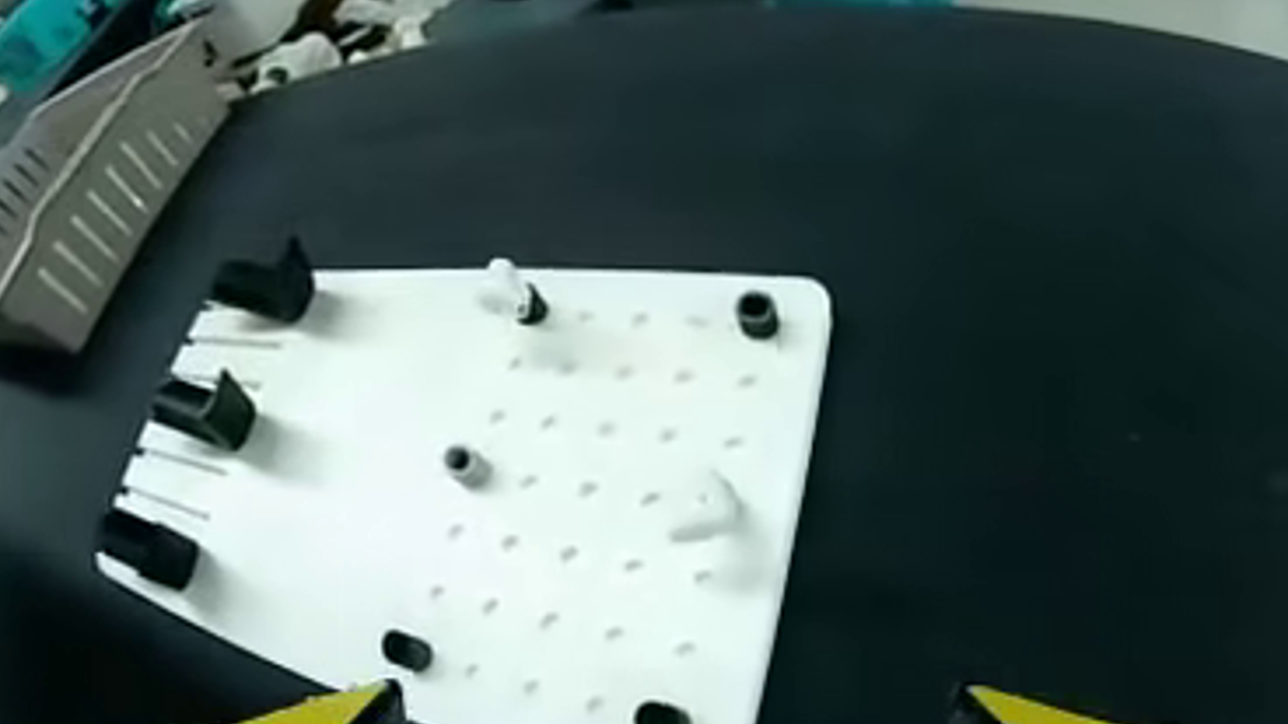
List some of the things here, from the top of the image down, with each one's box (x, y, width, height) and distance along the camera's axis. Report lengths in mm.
1. white plastic peg: [483, 259, 63, 66]; 218 mm
2. white plastic peg: [668, 472, 74, 70]; 201 mm

